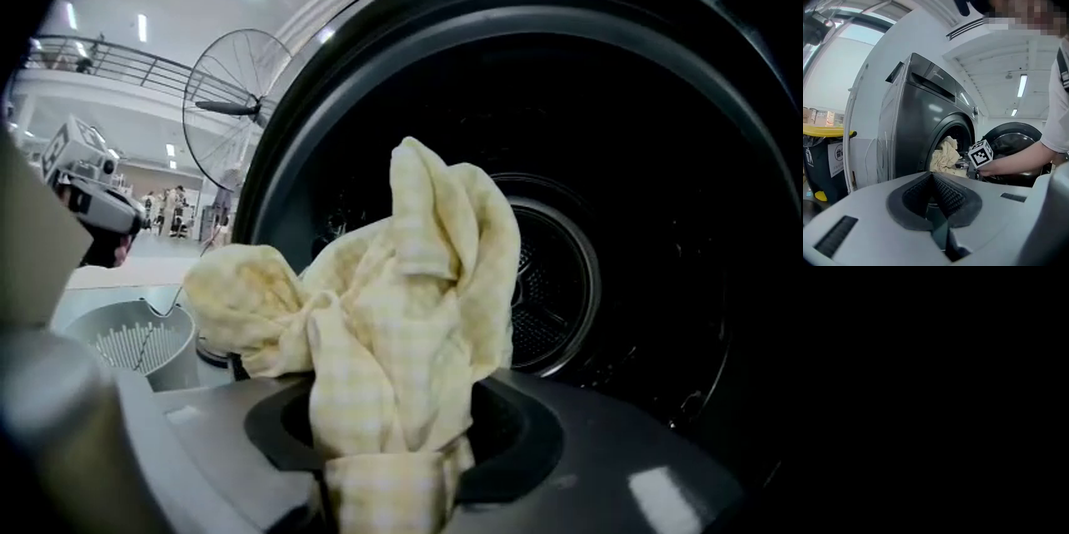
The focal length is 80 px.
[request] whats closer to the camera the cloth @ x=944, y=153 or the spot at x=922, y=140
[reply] The spot at x=922, y=140 sits closer.
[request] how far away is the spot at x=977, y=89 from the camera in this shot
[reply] It's 108.5 inches away.
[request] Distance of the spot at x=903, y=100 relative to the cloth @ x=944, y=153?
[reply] Around 9.7 inches.
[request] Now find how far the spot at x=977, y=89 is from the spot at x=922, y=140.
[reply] Roughly 139.3 inches in a straight line.
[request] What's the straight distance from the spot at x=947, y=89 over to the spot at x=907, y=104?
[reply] That's roughly 6.5 inches.
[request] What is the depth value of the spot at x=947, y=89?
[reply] It's 10.5 inches away.
